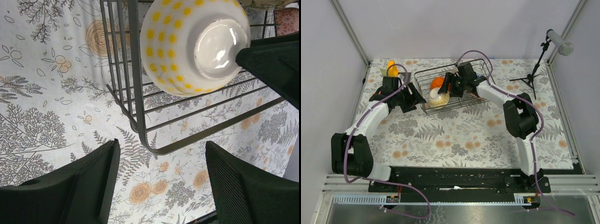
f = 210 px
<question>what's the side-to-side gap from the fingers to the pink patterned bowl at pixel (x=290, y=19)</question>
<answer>right: 186 millimetres</answer>
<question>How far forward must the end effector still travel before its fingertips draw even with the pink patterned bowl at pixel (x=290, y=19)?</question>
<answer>about 218 millimetres</answer>
